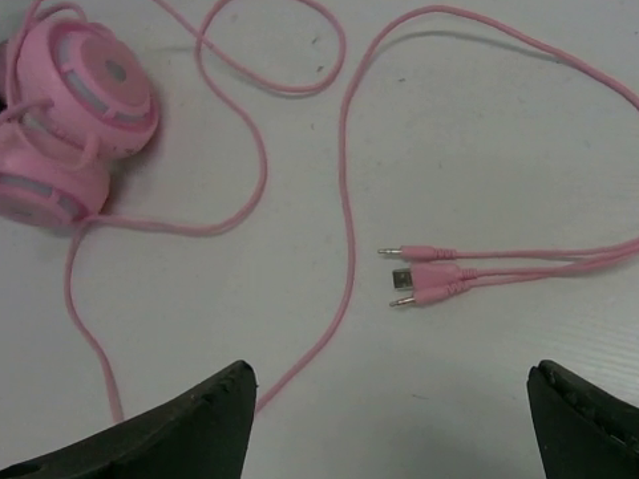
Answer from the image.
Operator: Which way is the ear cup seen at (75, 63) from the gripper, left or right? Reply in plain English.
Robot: In this image, the ear cup seen at (75, 63) sits on the gripper's left.
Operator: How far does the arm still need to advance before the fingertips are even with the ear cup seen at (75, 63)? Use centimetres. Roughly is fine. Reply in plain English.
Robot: The approach depth from the fingertips to the ear cup seen at (75, 63) is about 27cm.
